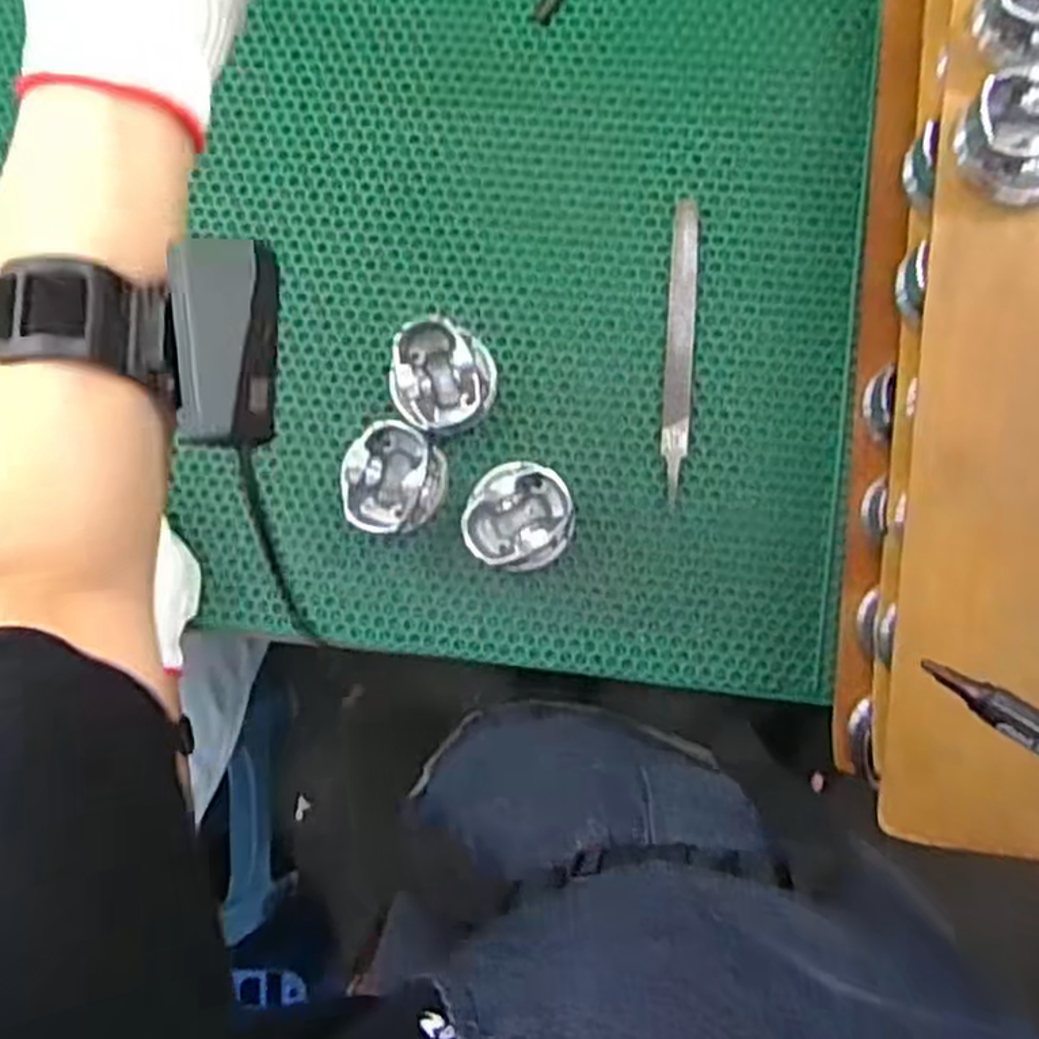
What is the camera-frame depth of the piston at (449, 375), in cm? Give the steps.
Edges: (439, 316), (439, 434)
Actual span across the line of sight ~ 9.1 cm
Span in the image = 434 - 316 = 118 px
Focal length ~ 930 px
Depth = focal length * actual span / span in the image = 930 * 9.1 / 118 = 71.7 cm
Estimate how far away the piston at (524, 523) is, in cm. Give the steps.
Edges: (461, 517), (575, 517)
Actual span across the line of sight ~ 8.7 cm
Span in the image = 575 - 461 = 114 px
Depth = focal length * actual span / span in the image = 930 * 8.7 / 114 = 71.0 cm
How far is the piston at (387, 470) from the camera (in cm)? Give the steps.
Edges: (393, 418), (393, 536)
Actual span across the line of sight ~ 9.0 cm
Span in the image = 536 - 418 = 118 px
Depth = focal length * actual span / span in the image = 930 * 9.0 / 118 = 70.9 cm
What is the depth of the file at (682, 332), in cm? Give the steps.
Edges: (687, 198), (672, 505)
Actual span across the line of sight ~ 24.0 cm
Span in the image = sqrt((687 - 672)**2 + (505 - 198)**2) = 307 px
Depth = focal length * actual span / span in the image = 930 * 24.0 / 307 = 72.7 cm
